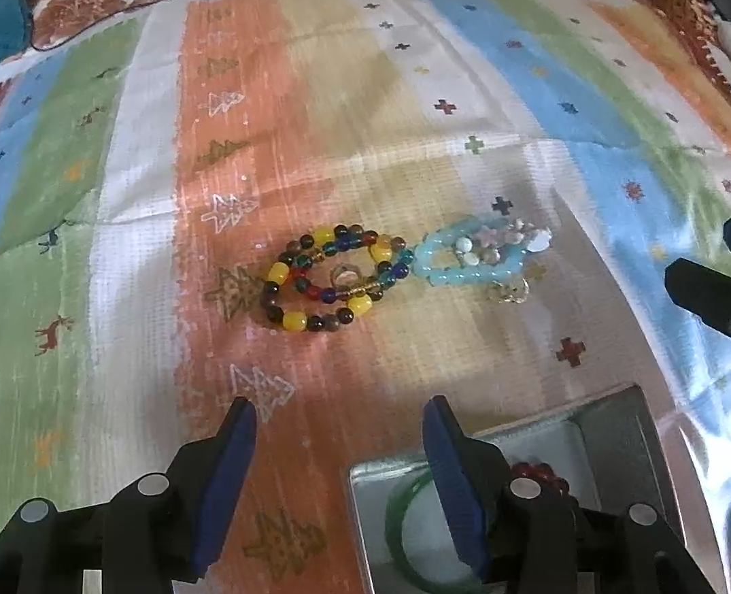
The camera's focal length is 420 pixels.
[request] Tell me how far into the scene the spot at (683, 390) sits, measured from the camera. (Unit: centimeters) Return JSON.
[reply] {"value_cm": 22}
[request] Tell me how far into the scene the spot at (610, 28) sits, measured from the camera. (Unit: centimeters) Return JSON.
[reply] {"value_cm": 49}
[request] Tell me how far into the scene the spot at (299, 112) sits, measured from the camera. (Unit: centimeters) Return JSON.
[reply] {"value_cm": 33}
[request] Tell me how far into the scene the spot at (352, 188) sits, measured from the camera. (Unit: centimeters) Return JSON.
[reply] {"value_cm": 29}
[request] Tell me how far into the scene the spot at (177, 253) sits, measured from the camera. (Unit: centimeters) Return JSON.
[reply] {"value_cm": 26}
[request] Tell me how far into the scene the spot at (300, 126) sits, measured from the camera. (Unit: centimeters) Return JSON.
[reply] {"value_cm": 32}
